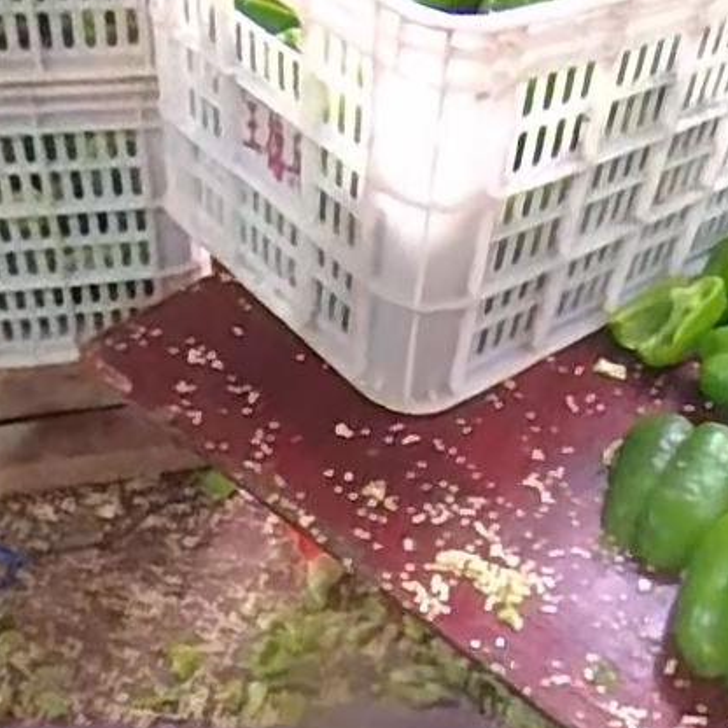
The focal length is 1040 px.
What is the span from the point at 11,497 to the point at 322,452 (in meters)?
0.52

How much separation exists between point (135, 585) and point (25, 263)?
0.33 m

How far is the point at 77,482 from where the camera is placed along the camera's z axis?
1095 mm

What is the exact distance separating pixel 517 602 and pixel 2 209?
1.862ft

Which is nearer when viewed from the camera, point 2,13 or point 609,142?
point 609,142

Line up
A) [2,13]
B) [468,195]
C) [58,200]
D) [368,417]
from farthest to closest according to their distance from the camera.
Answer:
[58,200]
[2,13]
[368,417]
[468,195]

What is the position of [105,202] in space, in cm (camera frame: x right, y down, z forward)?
(-22.2, -14.0, 91.8)

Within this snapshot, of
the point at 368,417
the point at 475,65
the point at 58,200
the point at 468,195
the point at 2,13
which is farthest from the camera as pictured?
the point at 58,200

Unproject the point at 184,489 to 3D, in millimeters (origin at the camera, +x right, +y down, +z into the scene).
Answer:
(-187, 132, 1105)

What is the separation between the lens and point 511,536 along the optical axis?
0.65 meters

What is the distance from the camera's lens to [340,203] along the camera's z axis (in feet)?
2.22

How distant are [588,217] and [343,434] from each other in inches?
8.86

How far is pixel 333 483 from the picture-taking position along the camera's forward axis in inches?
26.76

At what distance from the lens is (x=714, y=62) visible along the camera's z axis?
2.241ft

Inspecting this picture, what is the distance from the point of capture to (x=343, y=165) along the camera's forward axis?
0.64m

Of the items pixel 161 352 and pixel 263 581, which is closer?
pixel 161 352

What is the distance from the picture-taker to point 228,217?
80.6 centimetres

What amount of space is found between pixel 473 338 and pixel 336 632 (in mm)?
413

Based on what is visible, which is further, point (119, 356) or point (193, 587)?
point (193, 587)

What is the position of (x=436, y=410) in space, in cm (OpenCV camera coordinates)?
(5.1, 3.2, 72.0)

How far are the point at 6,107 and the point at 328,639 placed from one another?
54.9 centimetres

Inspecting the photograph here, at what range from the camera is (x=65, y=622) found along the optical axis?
1.00 meters

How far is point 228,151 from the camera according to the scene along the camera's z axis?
0.79m
